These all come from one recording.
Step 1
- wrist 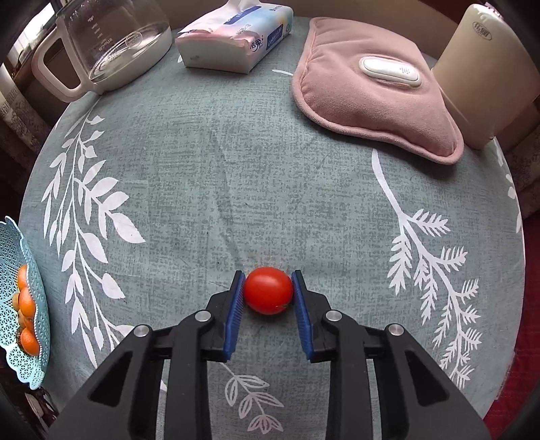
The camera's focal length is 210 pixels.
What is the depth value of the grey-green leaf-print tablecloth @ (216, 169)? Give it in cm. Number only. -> 14.4
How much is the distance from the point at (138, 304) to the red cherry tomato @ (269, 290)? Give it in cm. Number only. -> 10.3
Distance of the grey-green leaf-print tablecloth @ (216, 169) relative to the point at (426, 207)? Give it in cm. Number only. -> 16.7
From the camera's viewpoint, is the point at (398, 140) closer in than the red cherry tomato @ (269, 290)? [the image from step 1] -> No
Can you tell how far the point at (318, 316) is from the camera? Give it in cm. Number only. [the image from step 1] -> 7.8
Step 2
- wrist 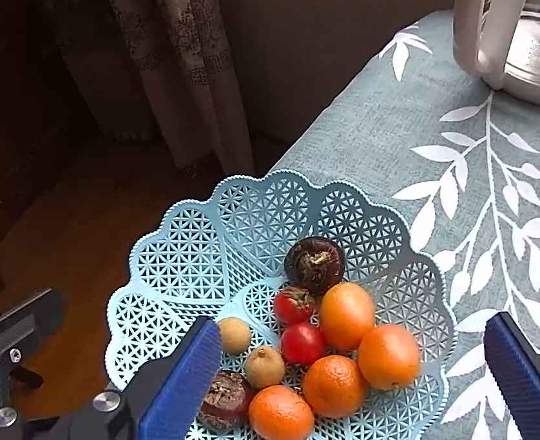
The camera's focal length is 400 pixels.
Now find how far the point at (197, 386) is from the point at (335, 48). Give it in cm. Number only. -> 81.7
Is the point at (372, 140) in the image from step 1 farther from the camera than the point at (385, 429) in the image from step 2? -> No
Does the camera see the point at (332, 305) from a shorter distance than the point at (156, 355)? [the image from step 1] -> No
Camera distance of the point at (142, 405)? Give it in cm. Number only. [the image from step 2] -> 8.1
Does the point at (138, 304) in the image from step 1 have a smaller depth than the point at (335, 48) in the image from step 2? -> Yes
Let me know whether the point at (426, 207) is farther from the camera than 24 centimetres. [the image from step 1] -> No
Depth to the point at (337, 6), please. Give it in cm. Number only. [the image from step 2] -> 69.5
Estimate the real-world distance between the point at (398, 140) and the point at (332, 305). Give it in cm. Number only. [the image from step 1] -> 13.2
